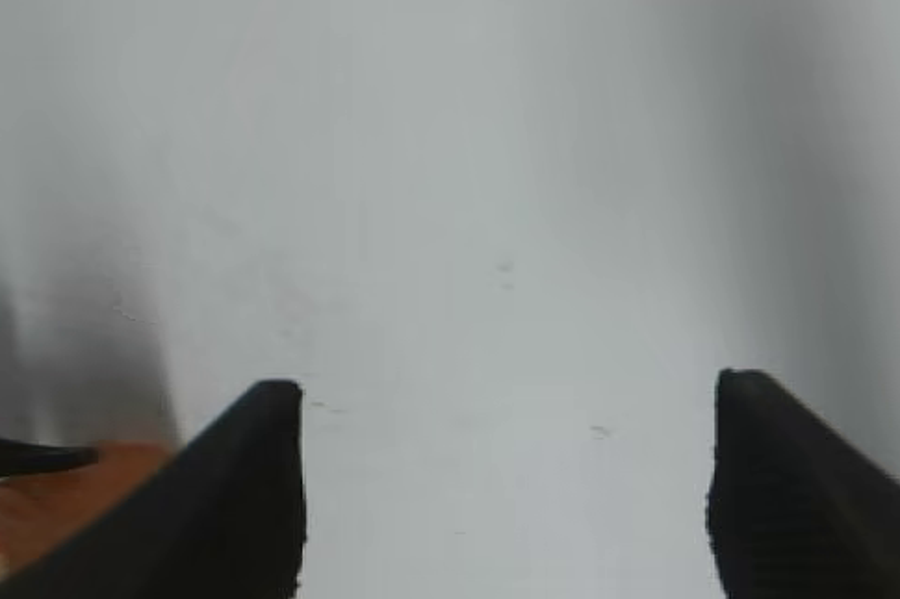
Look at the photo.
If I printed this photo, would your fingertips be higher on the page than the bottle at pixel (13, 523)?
Yes.

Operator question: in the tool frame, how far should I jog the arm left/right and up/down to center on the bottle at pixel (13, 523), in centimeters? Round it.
It's 18 cm left and 16 cm down.

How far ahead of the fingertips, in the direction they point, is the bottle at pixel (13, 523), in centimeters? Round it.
The bottle at pixel (13, 523): 17 cm.

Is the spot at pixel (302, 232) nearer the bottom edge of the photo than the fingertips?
No.

